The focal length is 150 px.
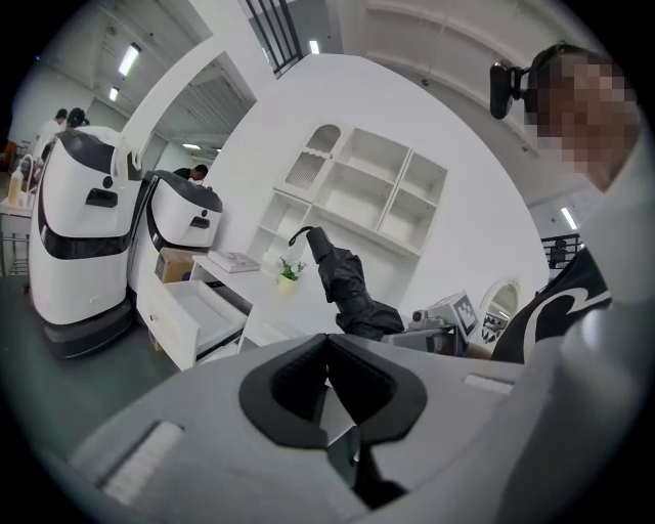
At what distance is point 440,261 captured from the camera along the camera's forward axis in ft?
3.347

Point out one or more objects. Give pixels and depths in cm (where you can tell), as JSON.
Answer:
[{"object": "umbrella", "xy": [348, 288]}, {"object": "drawer", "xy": [190, 311], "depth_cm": 52.5}]

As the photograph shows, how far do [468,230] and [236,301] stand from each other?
6.023ft

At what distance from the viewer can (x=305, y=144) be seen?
91.2 cm

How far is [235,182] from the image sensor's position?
4.220 feet

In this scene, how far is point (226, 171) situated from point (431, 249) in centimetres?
204.2

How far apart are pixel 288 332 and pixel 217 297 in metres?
0.400

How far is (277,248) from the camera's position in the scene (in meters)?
1.190

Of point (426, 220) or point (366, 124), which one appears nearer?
point (426, 220)

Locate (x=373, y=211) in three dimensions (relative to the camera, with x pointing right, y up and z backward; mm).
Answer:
(335, 363, -1094)

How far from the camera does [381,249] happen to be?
1081 millimetres

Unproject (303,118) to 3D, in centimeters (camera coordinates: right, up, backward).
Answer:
(-24.3, 141.4, -120.6)

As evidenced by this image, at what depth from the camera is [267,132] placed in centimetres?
125.9

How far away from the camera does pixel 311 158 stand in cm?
90.6

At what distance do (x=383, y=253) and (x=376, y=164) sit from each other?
722 millimetres

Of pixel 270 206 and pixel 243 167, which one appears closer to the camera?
pixel 270 206

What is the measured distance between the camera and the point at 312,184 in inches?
35.05

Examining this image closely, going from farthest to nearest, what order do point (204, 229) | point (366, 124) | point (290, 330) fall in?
1. point (366, 124)
2. point (204, 229)
3. point (290, 330)
